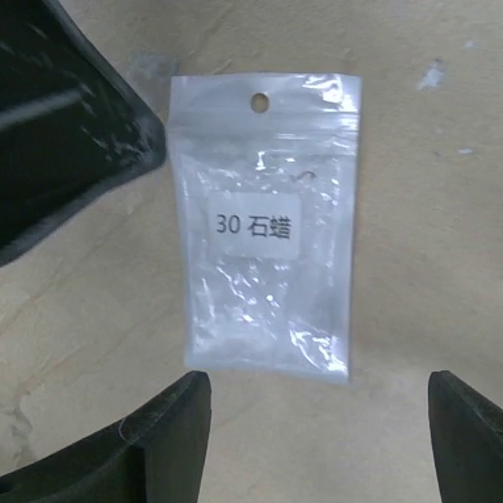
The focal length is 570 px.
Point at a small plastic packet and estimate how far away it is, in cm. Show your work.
Pixel: (262, 128)
Edge pixels: (253, 368), (266, 73)
Apparent span = √((266 - 253)² + (368 - 73)²) = 295 px
Physical span ≈ 9.5 cm
Depth = focal length × physical span / apparent span = 570 × 9.5 / 295 = 18.4 cm
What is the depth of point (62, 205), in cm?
12.9
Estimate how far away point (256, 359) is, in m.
0.198
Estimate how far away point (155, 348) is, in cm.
20.5
